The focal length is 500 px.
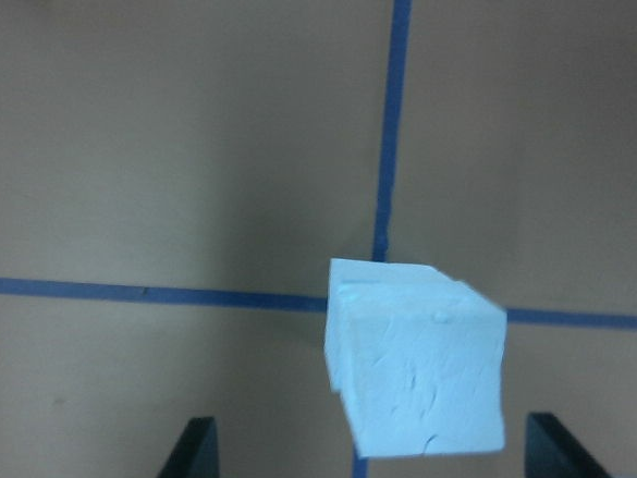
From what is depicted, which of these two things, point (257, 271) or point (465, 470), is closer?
point (257, 271)

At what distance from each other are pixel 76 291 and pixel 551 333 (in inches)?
11.41

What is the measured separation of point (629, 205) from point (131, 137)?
0.30m

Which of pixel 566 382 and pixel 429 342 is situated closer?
pixel 429 342

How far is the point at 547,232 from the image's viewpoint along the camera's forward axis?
0.30m

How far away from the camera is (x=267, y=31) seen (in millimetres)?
282

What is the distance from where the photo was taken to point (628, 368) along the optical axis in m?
0.32

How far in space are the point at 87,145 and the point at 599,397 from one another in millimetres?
350

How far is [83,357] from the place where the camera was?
0.30 meters

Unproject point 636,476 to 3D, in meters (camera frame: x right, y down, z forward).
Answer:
(0.213, 0.159, 0.330)

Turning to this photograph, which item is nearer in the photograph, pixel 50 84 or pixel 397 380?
pixel 397 380

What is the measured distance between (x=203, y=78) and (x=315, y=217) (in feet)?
0.33

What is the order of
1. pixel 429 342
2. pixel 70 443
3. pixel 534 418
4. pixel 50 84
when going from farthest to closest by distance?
pixel 70 443
pixel 50 84
pixel 429 342
pixel 534 418

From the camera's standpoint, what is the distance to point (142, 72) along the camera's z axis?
28.3 centimetres

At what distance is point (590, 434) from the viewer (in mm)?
324

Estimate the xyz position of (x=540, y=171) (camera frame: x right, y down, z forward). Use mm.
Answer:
(132, -40, 299)

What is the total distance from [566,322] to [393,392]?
174 millimetres

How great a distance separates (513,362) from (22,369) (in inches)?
11.83

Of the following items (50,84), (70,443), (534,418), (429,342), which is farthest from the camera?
(70,443)

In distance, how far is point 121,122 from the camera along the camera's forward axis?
0.29 metres

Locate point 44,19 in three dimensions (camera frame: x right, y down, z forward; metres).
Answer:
(-0.149, -0.119, 0.277)

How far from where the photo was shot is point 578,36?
0.29 meters

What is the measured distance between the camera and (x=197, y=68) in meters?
0.28
